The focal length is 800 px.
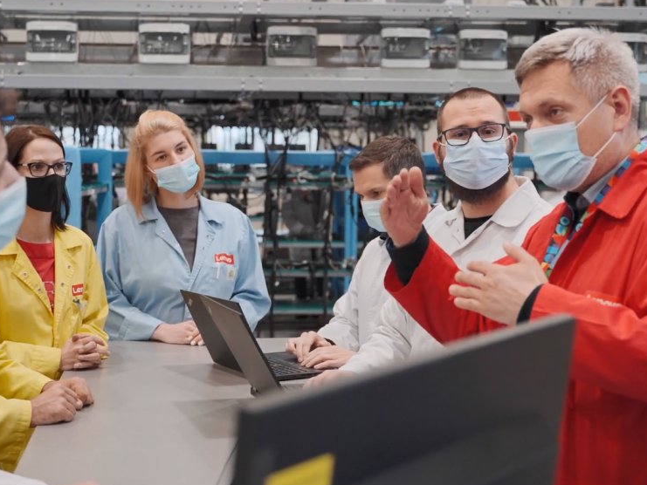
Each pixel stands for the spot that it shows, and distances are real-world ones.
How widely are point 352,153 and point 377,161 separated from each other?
2.99 metres

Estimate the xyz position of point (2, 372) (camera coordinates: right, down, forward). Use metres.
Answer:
(-0.80, 0.33, 1.96)

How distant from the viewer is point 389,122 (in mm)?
6413

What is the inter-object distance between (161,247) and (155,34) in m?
2.74

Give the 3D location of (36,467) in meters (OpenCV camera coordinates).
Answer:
(-0.55, 0.43, 1.50)

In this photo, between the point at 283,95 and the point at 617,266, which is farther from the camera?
the point at 283,95

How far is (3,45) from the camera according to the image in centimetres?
570

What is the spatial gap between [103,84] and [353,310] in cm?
314

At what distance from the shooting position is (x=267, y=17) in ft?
17.7

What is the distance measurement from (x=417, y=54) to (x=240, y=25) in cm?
124

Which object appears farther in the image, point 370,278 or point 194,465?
point 370,278

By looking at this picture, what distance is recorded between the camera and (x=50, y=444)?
163 cm

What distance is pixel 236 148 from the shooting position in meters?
6.99

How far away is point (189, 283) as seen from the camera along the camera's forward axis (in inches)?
111

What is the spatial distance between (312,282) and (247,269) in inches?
129

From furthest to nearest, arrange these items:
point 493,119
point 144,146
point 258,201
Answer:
point 258,201
point 144,146
point 493,119

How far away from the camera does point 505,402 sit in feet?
2.27

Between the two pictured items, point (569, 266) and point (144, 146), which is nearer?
point (569, 266)

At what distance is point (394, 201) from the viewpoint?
1414 mm

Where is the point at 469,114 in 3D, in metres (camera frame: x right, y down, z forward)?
(0.40, -0.35, 2.26)

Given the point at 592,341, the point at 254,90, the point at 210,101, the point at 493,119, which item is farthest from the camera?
the point at 210,101

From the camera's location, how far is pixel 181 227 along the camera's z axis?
2912 mm

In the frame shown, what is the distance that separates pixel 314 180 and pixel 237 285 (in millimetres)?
2791
